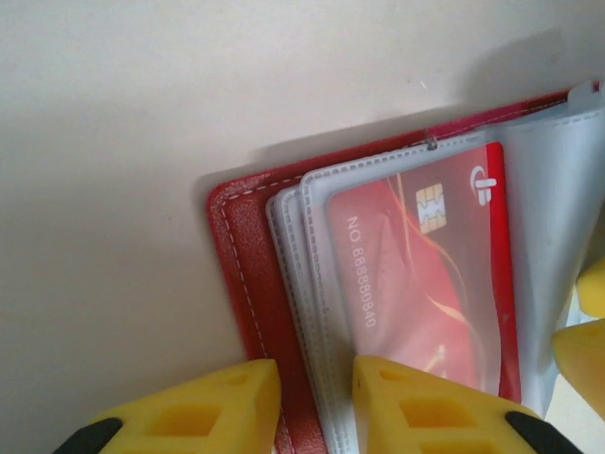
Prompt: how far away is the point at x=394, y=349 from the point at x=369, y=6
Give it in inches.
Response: Approx. 3.2 inches.

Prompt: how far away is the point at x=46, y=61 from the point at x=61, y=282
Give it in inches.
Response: Approx. 1.5 inches.

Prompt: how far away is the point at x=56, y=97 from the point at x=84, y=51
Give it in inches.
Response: Approx. 0.4 inches.

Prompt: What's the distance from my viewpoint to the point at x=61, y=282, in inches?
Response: Approx. 2.7 inches.

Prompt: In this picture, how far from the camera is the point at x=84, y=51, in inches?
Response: Approx. 2.6 inches.

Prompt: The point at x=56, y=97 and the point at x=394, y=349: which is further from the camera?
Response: The point at x=394, y=349.

